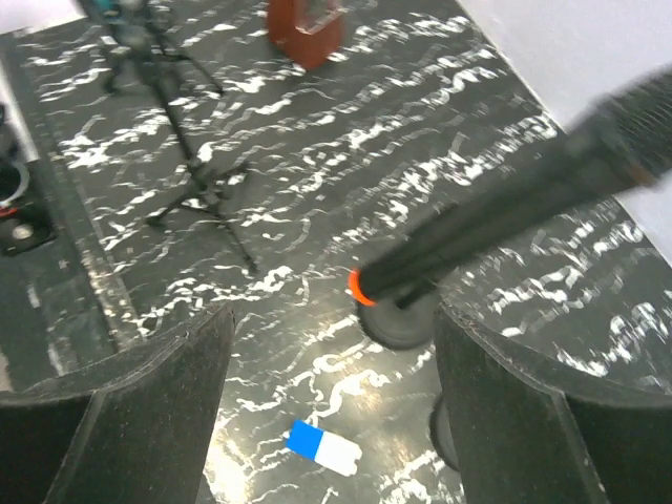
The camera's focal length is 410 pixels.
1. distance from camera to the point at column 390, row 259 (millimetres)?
307 mm
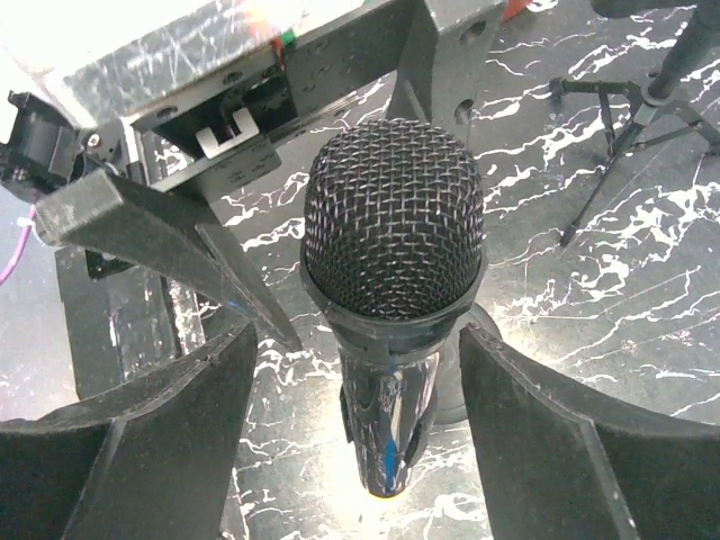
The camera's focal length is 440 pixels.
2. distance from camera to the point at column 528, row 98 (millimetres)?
431 mm
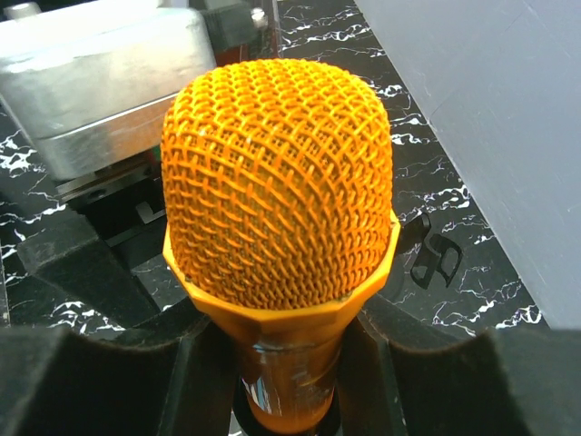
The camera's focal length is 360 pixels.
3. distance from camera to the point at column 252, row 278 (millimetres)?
66 mm
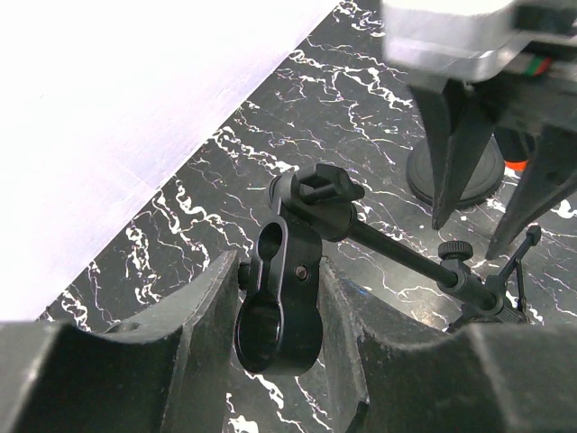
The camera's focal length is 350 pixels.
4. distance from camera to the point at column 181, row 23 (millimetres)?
538 mm
